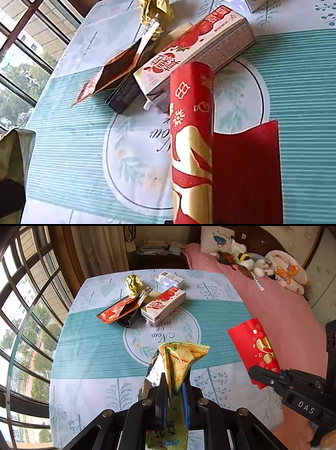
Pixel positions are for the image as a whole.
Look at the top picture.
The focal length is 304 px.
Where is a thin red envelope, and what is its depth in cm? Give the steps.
Pixel: (194, 173)
Opposite edges: (172, 186), (212, 186)
Size in pixels = 212 - 172 = 40 px
Real size ≈ 1.3 cm
Distance = focal length · real size / size in pixels = 304 · 1.3 / 40 = 9.9 cm
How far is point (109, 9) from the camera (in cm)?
56.4
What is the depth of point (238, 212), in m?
0.129
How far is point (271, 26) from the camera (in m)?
0.333
